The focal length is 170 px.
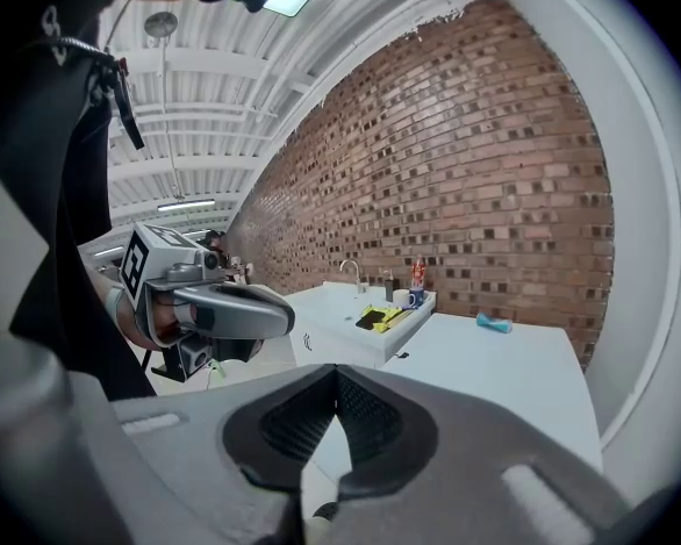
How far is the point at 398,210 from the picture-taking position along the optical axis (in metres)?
0.961

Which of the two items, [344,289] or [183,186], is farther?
[183,186]

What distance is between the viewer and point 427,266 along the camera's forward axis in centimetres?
90.2

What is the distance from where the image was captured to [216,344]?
16.8 centimetres

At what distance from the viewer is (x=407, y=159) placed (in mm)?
840

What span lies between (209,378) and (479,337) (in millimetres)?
2295

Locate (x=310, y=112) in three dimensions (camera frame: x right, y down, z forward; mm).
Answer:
(-272, -1505, 1304)

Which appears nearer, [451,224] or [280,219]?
[451,224]

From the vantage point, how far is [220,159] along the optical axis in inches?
86.83

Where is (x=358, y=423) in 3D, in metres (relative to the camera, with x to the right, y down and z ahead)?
(0.010, 0.084, 0.080)

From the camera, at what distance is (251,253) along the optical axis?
3565 millimetres

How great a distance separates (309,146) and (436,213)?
1308 mm

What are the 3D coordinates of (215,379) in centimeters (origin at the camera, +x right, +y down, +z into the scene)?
(-131.3, 112.5, 144.3)

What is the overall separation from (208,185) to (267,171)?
2.071 meters

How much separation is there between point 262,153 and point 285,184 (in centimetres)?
134.6

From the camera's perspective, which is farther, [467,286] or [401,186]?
[401,186]

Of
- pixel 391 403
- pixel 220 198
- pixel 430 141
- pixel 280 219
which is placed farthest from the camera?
pixel 220 198

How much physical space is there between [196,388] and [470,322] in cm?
229.3

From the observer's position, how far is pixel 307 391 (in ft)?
0.263

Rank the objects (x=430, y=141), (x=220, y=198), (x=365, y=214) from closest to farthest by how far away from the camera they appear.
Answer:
(x=430, y=141)
(x=365, y=214)
(x=220, y=198)

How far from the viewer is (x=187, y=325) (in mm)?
129

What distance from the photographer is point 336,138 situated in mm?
1170

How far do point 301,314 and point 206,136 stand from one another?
8.853 feet
